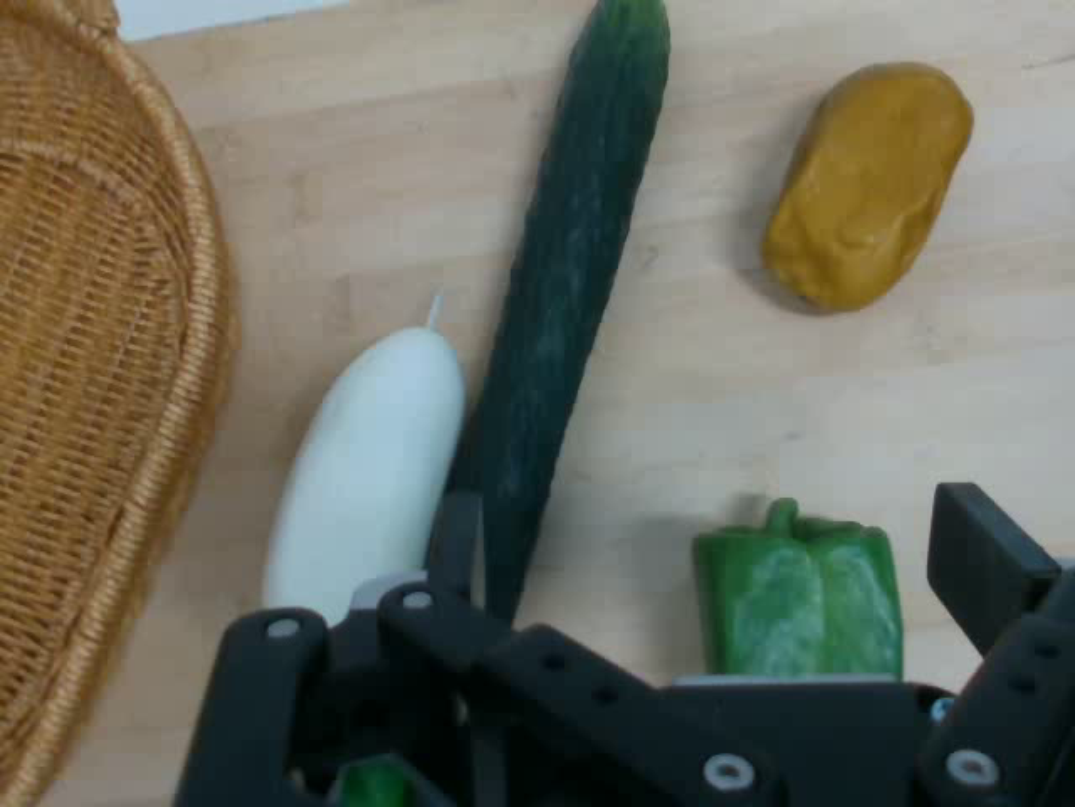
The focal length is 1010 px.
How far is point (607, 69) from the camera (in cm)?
36.6
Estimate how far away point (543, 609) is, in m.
0.37
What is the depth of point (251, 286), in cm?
40.3
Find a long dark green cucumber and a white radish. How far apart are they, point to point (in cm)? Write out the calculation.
Long dark green cucumber: at (563, 303), depth ≈ 35.0 cm
White radish: at (361, 473), depth ≈ 33.0 cm
Difference across the image ≈ 8.7 cm
Depth difference = 35.0 − 33.0 = 2.0 cm
Straight-line distance = √(difference across the image² + depth difference²) = √(8.7² + 2.0²) = 8.9 cm
